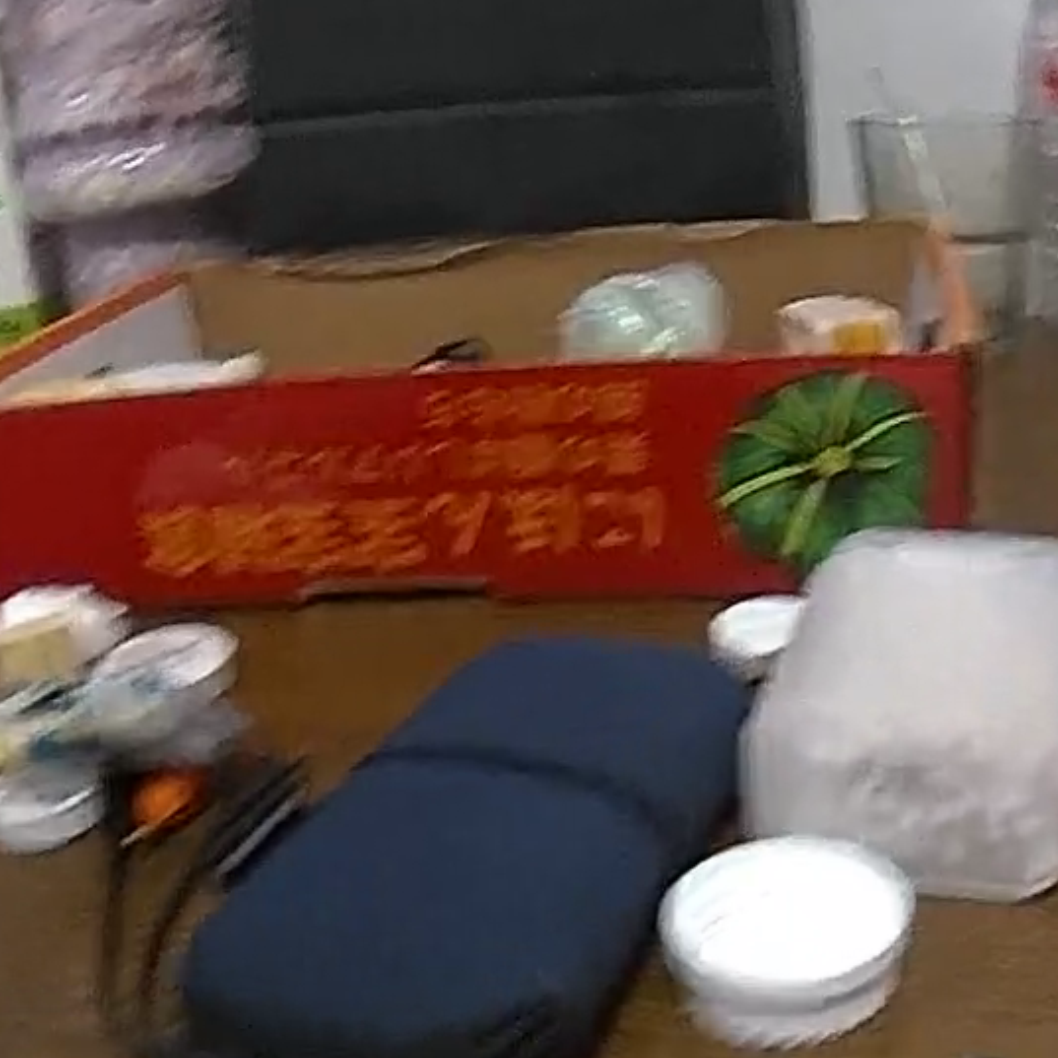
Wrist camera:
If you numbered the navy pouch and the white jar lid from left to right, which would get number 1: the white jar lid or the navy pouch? the navy pouch
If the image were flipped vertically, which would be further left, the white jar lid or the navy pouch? the navy pouch
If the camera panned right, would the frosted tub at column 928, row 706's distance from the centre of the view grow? no
